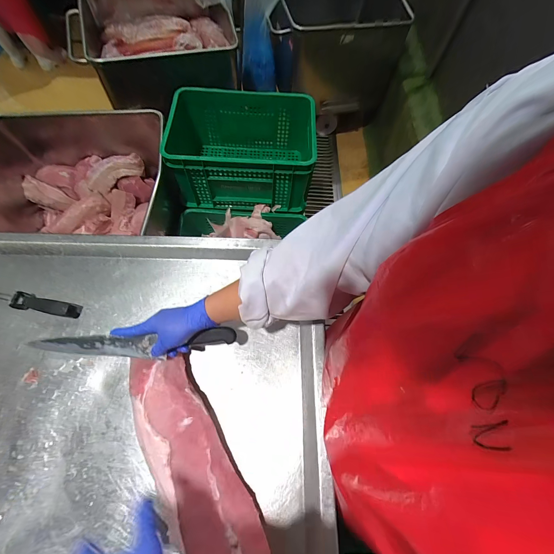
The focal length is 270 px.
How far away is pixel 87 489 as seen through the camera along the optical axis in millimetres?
481

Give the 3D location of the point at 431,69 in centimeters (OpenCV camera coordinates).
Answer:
(98.6, -132.5, 171.7)

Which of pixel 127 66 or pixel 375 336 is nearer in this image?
pixel 375 336

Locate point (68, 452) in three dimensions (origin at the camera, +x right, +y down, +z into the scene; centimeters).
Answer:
(-38.6, 32.3, 50.1)

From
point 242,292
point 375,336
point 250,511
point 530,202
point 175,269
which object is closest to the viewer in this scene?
point 530,202

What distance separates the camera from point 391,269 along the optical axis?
255 millimetres

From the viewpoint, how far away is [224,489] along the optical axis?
44.9 centimetres

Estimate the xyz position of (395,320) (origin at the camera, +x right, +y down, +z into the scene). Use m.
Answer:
(0.111, 0.040, 0.252)

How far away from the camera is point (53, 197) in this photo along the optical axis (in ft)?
3.82

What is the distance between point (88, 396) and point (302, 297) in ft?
1.56

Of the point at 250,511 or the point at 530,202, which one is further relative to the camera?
the point at 250,511

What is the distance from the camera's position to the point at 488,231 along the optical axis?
18.2cm

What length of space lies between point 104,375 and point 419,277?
1.970 ft

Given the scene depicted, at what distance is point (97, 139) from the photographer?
120.3cm

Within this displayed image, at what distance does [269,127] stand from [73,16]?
3.678 ft

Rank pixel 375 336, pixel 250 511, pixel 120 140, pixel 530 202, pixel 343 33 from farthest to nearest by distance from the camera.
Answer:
1. pixel 343 33
2. pixel 120 140
3. pixel 250 511
4. pixel 375 336
5. pixel 530 202

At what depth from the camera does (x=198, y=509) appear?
0.43 meters

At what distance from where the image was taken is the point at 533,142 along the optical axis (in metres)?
0.17

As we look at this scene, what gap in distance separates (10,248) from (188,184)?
560mm

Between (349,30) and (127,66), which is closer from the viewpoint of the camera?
(127,66)

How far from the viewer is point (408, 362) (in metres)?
0.24

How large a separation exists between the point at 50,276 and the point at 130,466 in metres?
0.44

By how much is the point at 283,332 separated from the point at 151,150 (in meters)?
1.19
